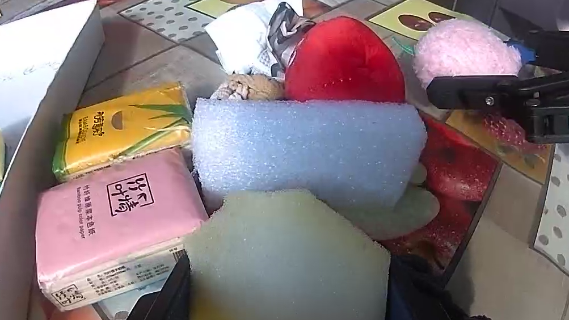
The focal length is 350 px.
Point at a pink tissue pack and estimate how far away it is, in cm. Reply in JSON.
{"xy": [113, 230], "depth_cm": 11.5}
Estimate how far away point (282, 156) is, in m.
0.130
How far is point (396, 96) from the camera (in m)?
0.166
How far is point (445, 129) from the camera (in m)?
0.209
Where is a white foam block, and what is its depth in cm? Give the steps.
Pixel: (353, 153)
Edges: (193, 153), (418, 156)
Size in the image = √((418 − 193)² + (156 − 153)²) = 225 px
True size ≈ 8.9 cm
Depth = focal length × true size / size in the image = 350 × 8.9 / 225 = 13.8 cm
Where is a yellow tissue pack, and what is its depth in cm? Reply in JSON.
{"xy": [144, 122], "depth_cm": 15.4}
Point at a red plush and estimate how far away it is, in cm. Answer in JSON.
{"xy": [340, 60], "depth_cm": 15.2}
